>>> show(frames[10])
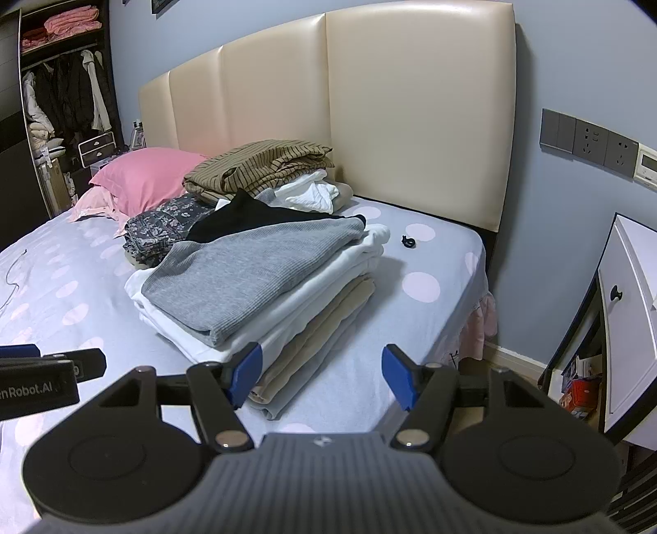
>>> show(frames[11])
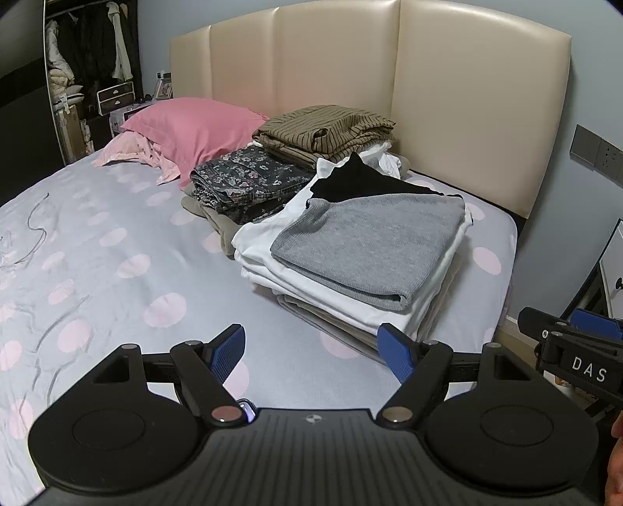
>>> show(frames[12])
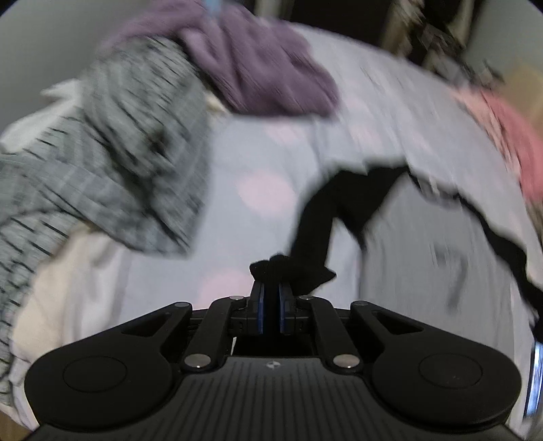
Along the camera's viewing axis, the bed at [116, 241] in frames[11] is 556 mm out.
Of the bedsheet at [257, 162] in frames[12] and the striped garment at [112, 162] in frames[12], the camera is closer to the striped garment.
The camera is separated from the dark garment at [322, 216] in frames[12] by 311 mm.
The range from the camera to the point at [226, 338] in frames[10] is 291 mm.
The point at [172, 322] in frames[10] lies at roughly 313 mm from the camera.
